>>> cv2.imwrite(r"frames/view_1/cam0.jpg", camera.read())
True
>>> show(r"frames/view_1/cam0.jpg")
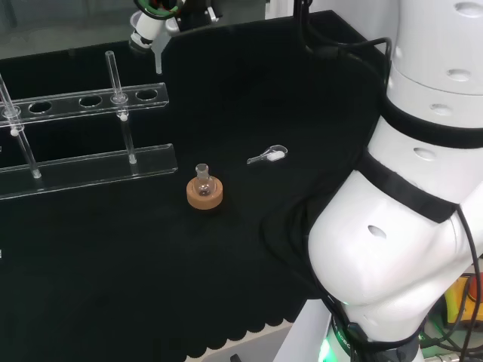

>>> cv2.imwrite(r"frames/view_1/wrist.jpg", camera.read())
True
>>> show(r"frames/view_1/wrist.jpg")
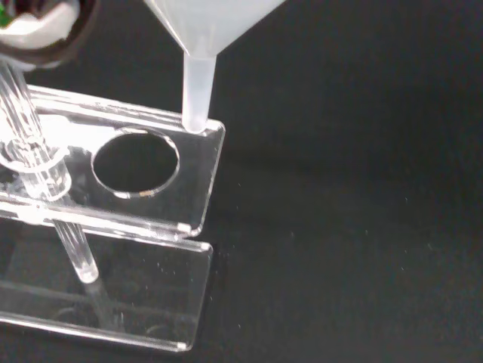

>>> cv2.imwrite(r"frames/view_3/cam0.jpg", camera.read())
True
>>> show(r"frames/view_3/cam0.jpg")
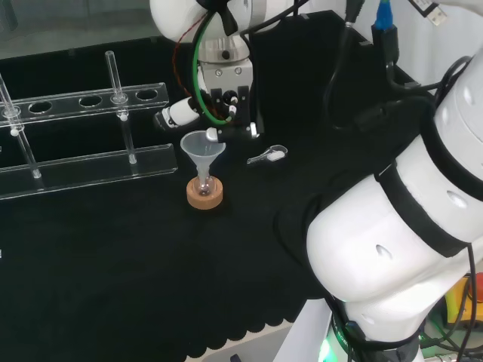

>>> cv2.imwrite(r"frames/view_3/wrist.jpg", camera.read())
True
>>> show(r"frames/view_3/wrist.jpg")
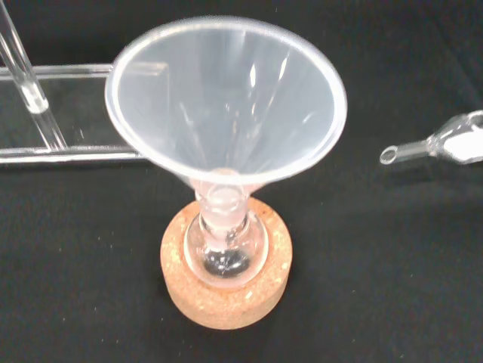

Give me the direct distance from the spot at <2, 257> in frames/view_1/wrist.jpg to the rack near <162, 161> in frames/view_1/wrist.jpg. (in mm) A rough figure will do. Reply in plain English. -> Looks like 169 millimeters.
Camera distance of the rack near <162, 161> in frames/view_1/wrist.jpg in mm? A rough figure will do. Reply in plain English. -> Close to 479 millimeters.
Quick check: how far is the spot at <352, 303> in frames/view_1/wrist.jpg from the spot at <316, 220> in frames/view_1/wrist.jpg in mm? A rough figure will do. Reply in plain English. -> Roughly 88 millimeters in a straight line.
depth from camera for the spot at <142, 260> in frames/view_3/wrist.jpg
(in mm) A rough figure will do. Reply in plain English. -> Close to 300 millimeters.
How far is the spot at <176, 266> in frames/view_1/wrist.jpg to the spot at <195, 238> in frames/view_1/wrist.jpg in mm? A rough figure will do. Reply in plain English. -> Roughly 35 millimeters in a straight line.
